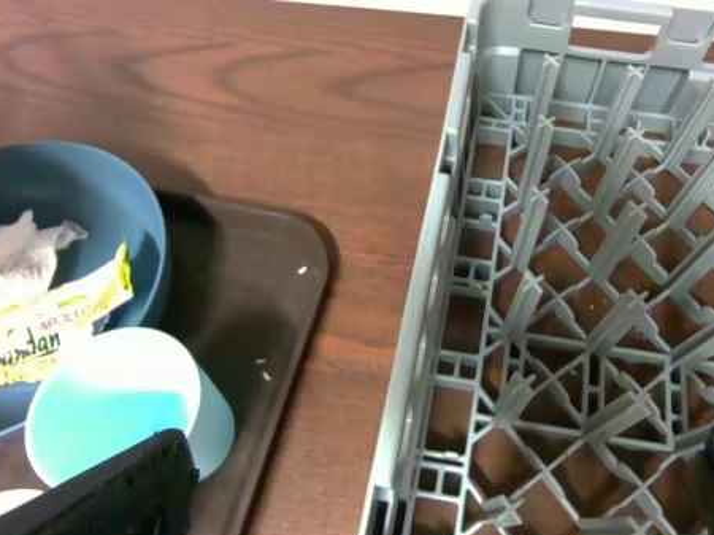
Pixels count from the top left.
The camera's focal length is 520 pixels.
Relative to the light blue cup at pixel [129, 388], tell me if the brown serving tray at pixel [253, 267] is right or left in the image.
Right
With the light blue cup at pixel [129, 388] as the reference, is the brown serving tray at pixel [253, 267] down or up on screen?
Up
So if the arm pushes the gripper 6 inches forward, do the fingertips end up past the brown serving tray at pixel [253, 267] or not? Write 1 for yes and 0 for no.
0
